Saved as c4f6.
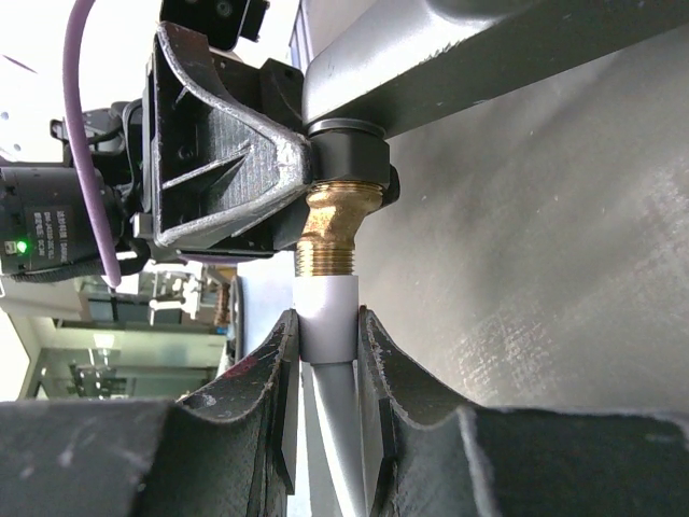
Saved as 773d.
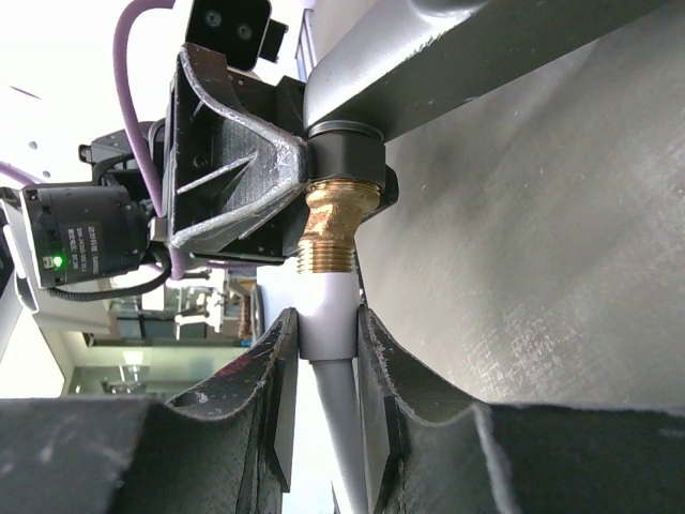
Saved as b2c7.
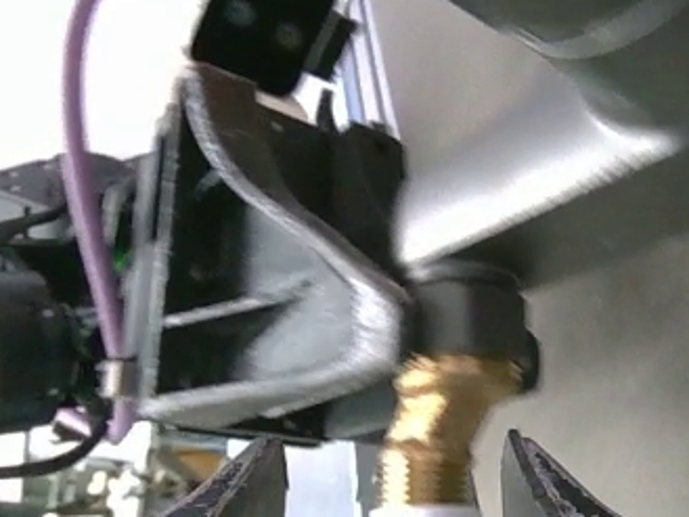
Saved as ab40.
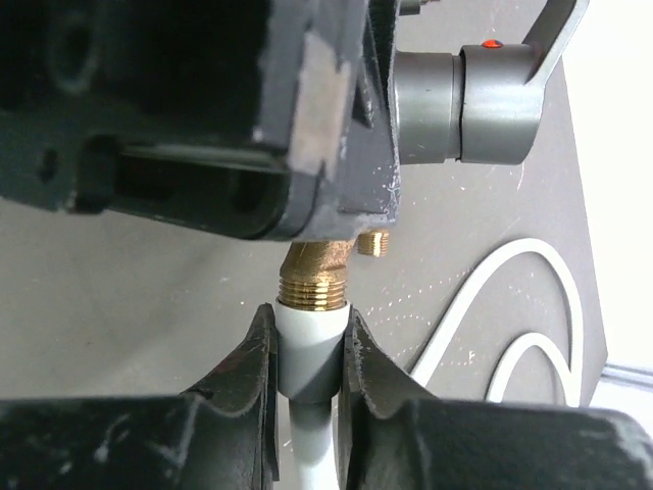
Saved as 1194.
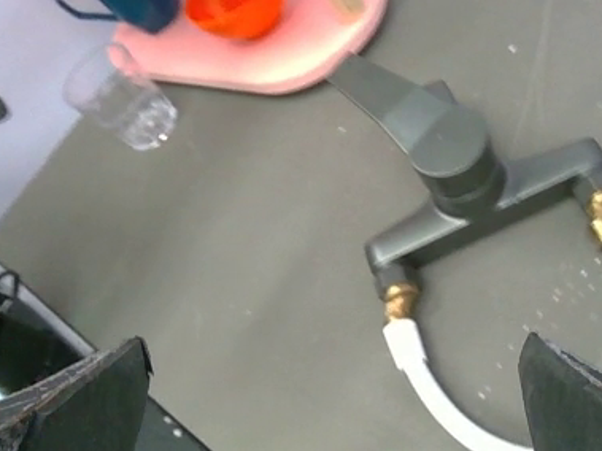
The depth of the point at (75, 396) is 0.108m.
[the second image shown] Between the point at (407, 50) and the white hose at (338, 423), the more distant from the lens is the white hose at (338, 423).
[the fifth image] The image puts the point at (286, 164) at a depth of 0.577m.
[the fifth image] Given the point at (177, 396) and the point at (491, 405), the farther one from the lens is the point at (177, 396).
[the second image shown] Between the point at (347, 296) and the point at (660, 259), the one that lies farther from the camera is the point at (347, 296).
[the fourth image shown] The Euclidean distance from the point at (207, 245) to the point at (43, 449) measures 0.180m.
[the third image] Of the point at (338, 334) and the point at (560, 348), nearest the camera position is the point at (338, 334).
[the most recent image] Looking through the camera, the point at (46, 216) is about 0.743m away.
